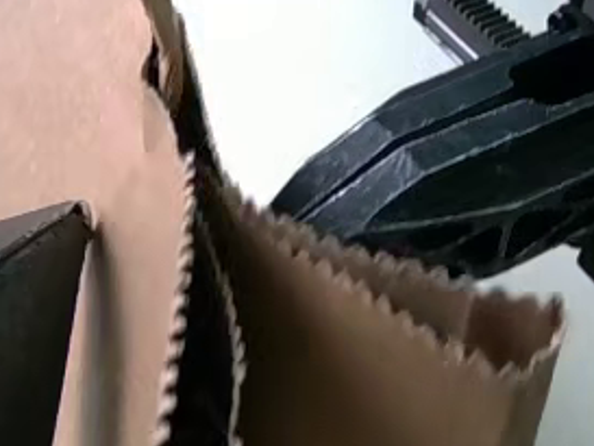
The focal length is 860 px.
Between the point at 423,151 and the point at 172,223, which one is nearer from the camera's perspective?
the point at 172,223

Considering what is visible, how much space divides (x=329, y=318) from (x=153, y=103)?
0.035 meters

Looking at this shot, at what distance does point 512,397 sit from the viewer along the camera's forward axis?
2.78 inches

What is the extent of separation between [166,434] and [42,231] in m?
0.026

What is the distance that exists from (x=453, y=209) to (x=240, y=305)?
37mm

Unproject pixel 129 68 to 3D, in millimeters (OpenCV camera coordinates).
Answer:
(-19, -18, 97)

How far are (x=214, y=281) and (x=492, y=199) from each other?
0.145ft

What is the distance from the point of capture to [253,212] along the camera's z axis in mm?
83

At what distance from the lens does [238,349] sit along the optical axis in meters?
0.078

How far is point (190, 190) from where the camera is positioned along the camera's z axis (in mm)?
84

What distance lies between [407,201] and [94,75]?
40 mm

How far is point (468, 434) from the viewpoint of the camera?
7.1 centimetres

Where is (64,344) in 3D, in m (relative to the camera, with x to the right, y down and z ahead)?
(-0.025, 0.013, 0.094)

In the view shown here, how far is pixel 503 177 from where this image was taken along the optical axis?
112 millimetres

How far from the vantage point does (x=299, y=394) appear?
0.078 m

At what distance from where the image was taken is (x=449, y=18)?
0.174 meters

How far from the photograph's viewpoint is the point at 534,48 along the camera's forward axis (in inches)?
5.11

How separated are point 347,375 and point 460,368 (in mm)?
10

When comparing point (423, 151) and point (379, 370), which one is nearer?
point (379, 370)

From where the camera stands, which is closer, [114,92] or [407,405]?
[407,405]

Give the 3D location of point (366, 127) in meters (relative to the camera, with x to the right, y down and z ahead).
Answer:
(0.009, -0.013, 0.115)
